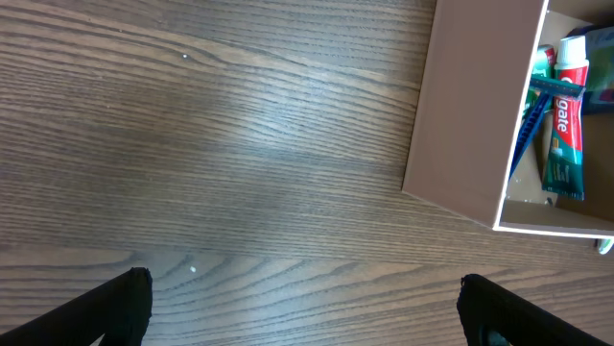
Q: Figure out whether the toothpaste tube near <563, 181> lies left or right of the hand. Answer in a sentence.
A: Relative to the end effector, the toothpaste tube near <563, 181> falls on the right.
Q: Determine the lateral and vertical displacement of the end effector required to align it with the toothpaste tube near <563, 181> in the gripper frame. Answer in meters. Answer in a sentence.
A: The alignment correction needed for the toothpaste tube near <563, 181> in the gripper frame is 0.241 m right and 0.062 m down.
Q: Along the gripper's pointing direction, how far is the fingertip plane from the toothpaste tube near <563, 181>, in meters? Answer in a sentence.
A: The forward offset of the toothpaste tube near <563, 181> from the gripper's fingertips along the gripper's axis is 0.188 m.
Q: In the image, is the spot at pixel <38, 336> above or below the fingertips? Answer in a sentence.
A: The spot at pixel <38, 336> appears below the fingertips in the image.
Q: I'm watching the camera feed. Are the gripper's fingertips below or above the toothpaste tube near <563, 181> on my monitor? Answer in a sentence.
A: In the image, the gripper's fingertips are below the toothpaste tube near <563, 181>.
